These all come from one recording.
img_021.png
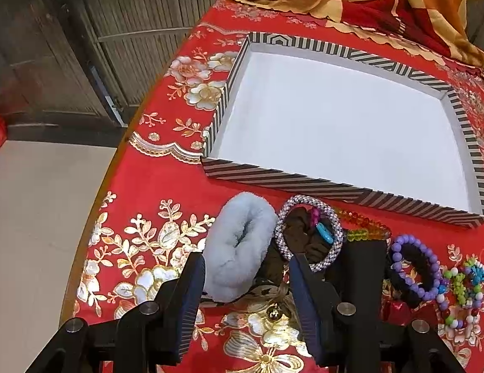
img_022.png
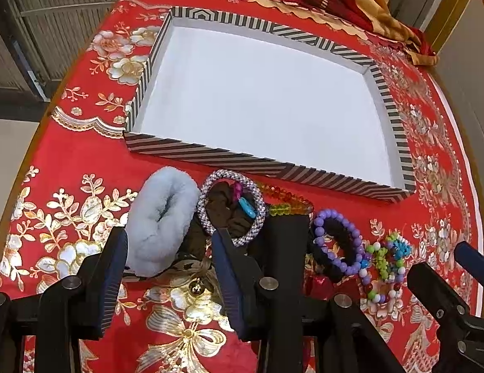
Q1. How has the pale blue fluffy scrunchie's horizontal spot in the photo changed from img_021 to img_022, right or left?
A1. Left.

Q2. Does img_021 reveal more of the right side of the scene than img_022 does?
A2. No.

